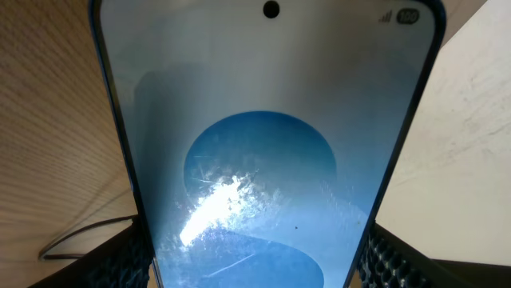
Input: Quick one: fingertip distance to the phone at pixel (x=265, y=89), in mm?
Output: 56 mm
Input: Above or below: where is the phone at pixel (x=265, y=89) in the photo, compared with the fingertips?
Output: above
